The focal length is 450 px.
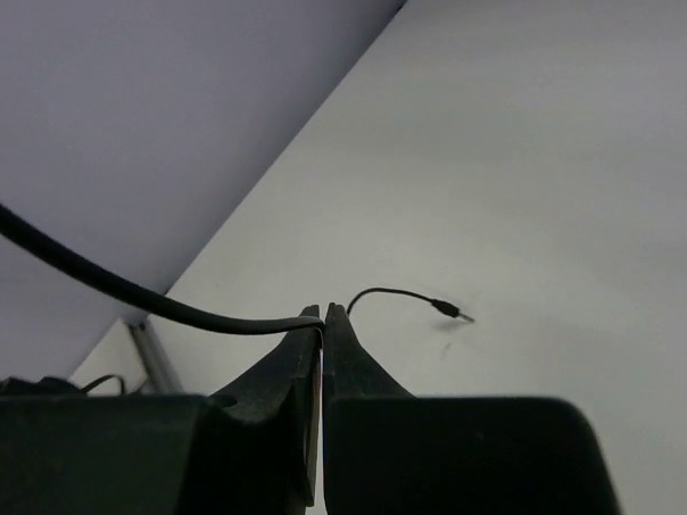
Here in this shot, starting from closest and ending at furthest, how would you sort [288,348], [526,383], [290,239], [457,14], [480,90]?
1. [288,348]
2. [526,383]
3. [480,90]
4. [290,239]
5. [457,14]

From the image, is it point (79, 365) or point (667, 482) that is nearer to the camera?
point (667, 482)

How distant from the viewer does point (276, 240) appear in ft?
1.75

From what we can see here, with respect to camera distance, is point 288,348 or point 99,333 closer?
point 288,348

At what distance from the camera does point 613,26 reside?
15.35 inches

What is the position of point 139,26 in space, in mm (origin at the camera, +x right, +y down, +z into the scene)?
(-267, -302, 582)

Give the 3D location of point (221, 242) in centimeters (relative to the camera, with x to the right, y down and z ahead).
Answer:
(-16.9, -2.0, 62.2)

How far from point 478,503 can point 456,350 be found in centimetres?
28.7

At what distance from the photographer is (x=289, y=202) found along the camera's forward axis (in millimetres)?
567

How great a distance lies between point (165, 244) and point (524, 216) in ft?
1.73

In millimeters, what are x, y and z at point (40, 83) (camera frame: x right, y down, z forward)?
(-372, -213, 544)

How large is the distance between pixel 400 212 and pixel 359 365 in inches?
13.35

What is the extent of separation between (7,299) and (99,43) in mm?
355

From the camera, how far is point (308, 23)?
0.70 meters

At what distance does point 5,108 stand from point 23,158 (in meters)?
0.06

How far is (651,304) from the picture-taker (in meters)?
0.25

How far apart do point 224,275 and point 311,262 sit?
0.501 feet

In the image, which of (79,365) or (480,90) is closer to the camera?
(480,90)

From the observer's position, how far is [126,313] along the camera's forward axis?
26.24 inches

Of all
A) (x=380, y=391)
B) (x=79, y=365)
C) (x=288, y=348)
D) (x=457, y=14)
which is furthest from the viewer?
(x=79, y=365)

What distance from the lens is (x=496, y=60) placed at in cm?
46.8

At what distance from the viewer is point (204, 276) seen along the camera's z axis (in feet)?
1.95

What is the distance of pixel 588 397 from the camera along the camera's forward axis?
23.9 cm
